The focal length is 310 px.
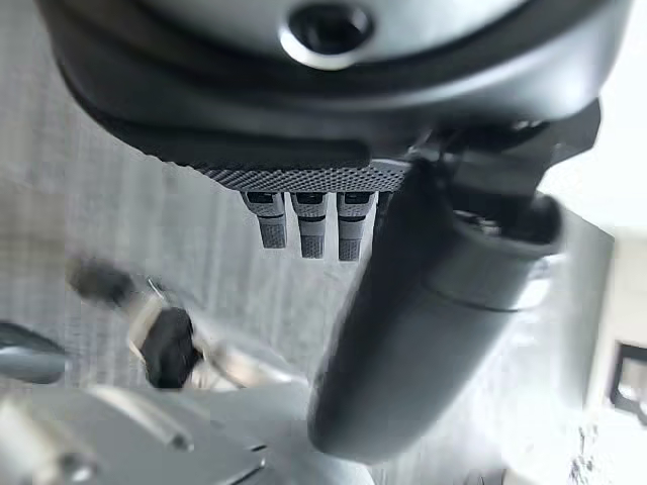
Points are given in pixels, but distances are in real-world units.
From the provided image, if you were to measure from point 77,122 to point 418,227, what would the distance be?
61.7 cm

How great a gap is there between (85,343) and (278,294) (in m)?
0.338

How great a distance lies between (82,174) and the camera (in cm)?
48.3

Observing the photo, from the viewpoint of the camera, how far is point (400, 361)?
6.8cm

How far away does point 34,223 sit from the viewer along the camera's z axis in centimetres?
45.7

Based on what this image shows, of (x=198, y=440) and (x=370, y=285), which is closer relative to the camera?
(x=370, y=285)

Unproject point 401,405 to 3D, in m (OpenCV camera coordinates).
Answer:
(0.016, 0.037, 0.075)

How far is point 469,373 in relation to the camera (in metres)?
0.067

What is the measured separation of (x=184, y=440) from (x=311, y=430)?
0.070m

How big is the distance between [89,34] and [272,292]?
25.77 inches

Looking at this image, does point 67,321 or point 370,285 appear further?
point 67,321

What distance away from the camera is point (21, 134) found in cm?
44.2

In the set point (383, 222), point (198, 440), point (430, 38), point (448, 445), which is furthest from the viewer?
point (448, 445)

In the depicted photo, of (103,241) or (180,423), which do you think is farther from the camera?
(103,241)

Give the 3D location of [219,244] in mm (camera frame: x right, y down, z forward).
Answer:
(-228, -21, 601)

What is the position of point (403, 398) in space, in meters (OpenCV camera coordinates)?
(0.016, 0.034, 0.073)

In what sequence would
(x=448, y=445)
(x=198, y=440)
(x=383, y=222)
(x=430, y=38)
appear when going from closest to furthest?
(x=430, y=38) → (x=383, y=222) → (x=198, y=440) → (x=448, y=445)

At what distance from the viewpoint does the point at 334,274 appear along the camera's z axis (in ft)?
2.522

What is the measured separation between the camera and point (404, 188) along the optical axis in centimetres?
6.2

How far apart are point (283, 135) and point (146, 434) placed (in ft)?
0.446

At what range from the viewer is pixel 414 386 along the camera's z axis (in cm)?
7.1

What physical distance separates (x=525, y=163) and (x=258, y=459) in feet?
0.478

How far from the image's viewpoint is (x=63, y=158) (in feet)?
1.540
